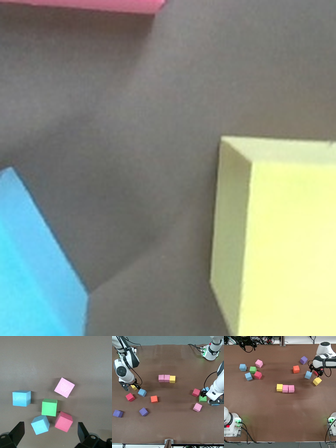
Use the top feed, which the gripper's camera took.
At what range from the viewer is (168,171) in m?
0.263

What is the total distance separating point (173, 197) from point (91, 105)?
0.047 meters

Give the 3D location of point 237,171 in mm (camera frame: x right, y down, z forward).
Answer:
(24, 1, 226)

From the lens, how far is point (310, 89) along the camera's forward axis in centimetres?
26.1

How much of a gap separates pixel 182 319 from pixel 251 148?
8.4cm

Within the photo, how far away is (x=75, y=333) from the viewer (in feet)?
0.725

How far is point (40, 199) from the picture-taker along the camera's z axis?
26.1cm

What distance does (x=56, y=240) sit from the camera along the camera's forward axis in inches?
10.42

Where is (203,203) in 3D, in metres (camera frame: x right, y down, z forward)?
(0.014, 0.014, 0.266)

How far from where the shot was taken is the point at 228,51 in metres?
0.256

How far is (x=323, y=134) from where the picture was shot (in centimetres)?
26.4

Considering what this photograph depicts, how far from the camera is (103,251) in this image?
26.6 cm

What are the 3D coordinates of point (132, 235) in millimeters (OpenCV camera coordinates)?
(-13, 27, 266)

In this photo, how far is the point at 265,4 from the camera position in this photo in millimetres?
254

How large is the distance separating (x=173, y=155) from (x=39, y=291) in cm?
8.0

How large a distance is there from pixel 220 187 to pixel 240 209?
1.60 inches
